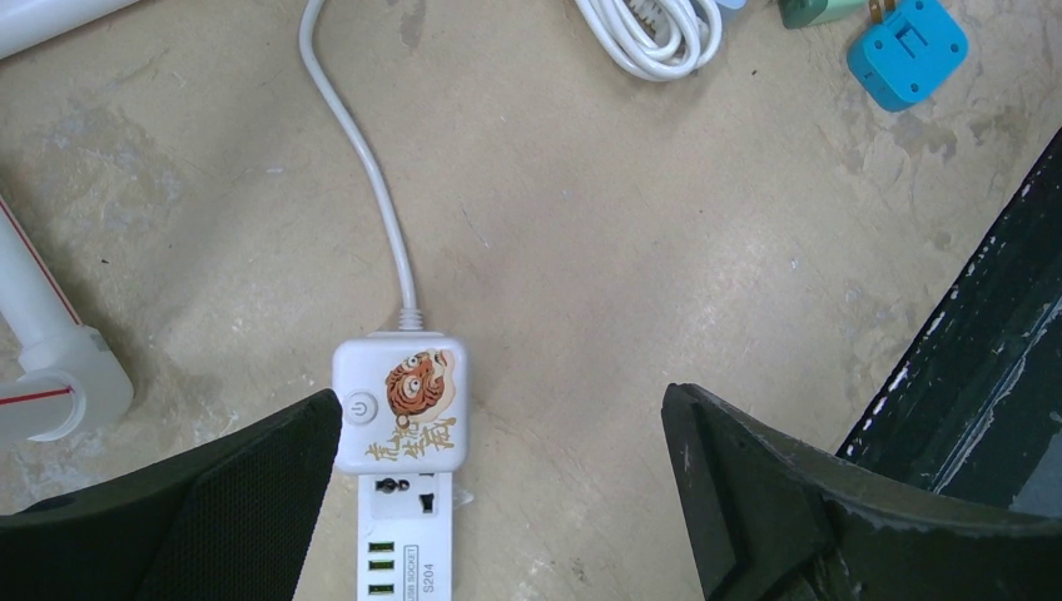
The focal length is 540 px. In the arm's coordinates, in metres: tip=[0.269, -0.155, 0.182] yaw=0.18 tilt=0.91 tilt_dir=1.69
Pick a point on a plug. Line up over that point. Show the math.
Plug: at (908, 53)
Where the gripper would land: (500, 365)
Error right in the image ~ 0.257 m
Error up in the image ~ 0.199 m
Image right, in the arm's axes = (cos(yaw), sin(yaw)) = (cos(0.18), sin(0.18)) = (0.984, 0.179)
Image up, in the arm's axes = (-sin(yaw), cos(yaw)) = (-0.179, 0.984)
Move = error right * image right + error up * image up = 0.257 * (0.984, 0.179) + 0.199 * (-0.179, 0.984) = (0.217, 0.242) m
Target = tip + move = (0.269, -0.155) + (0.217, 0.242) = (0.486, 0.087) m
Length of the move = sqrt(0.217**2 + 0.242**2) = 0.325 m
Already lined up (within 0.02 m)? 0.325 >= 0.02, so no
